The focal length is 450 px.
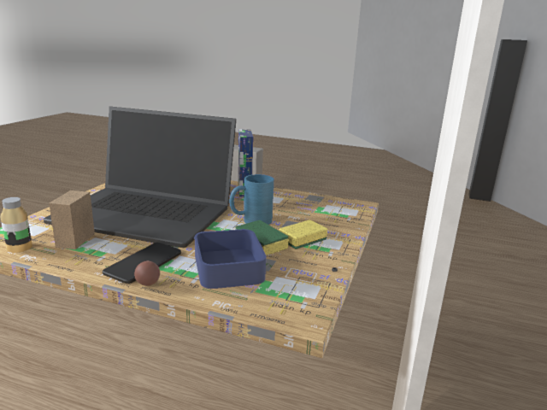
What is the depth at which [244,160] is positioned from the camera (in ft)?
3.915

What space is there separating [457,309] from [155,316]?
4.705ft

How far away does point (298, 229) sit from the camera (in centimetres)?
97.7

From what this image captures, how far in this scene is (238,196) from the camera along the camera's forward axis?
4.033ft

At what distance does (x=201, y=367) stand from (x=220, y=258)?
1.023 meters

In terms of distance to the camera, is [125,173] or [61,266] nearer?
[61,266]

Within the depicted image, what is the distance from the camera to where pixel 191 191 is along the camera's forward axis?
3.789ft

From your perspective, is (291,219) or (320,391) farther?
(320,391)

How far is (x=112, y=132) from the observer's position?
1194 millimetres

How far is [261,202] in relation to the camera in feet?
3.371

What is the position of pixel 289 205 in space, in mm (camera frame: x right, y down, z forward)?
(41, 1, 1185)

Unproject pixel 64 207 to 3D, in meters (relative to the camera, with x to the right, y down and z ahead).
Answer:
(-0.403, 0.006, 0.874)

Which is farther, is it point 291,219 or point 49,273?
point 291,219

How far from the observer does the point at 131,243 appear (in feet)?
3.094

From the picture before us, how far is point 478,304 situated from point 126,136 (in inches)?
74.28

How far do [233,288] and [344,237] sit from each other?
12.86 inches

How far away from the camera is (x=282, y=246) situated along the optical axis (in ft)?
3.067
